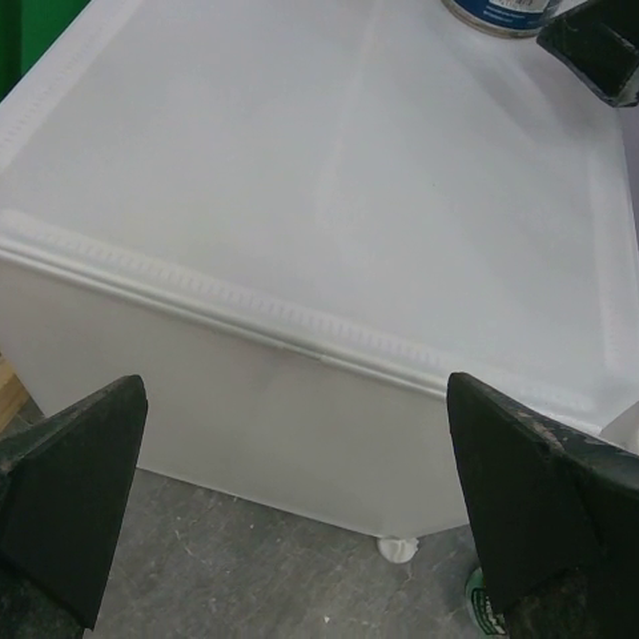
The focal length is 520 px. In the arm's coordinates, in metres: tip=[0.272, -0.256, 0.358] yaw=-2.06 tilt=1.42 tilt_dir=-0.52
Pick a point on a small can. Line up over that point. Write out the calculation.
Small can: pixel (523, 23)
Going straight down, the gripper lands at: (218, 547)
Error right in the image ≈ 0.155 m
Error up in the image ≈ 0.275 m
Image right, in the arm's axes = (cos(yaw), sin(yaw)) = (cos(-2.06), sin(-2.06)) = (-0.470, -0.883)
Image up, in the arm's axes = (-sin(yaw), cos(yaw)) = (0.883, -0.470)
Move = error right × image right + error up × image up = 0.155 × (-0.470, -0.883) + 0.275 × (0.883, -0.470) = (0.170, -0.266) m
Target = tip + move = (0.272, -0.256) + (0.170, -0.266) = (0.442, -0.522) m
Length of the move = √(0.170² + (-0.266)²) = 0.316 m
Lined up before the move (within 0.02 m)? 0.316 ≥ 0.02, so no
